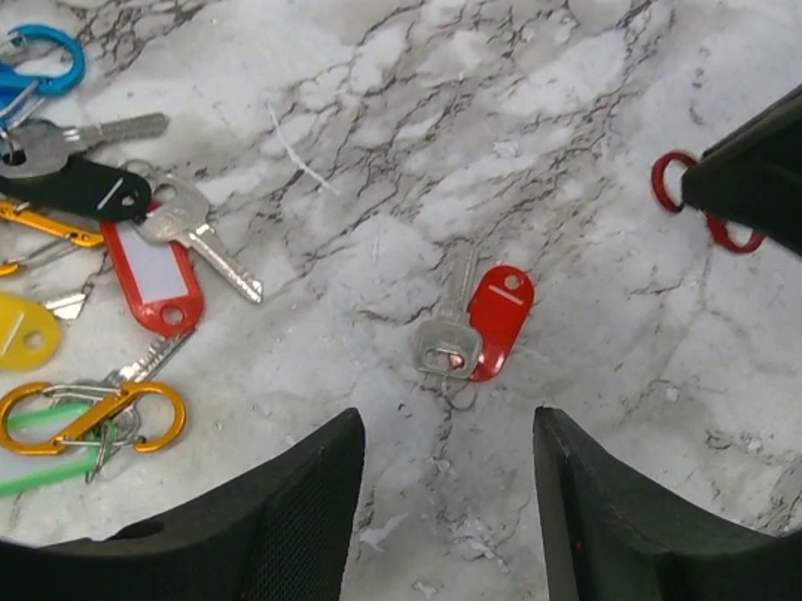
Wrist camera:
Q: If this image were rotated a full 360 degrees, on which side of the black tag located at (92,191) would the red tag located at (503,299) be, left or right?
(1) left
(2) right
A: 2
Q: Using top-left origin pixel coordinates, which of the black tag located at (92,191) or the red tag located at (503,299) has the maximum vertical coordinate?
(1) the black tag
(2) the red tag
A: 2
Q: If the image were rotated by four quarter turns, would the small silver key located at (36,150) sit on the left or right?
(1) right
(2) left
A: 2
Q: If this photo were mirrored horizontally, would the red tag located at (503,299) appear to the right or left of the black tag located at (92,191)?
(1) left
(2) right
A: 1
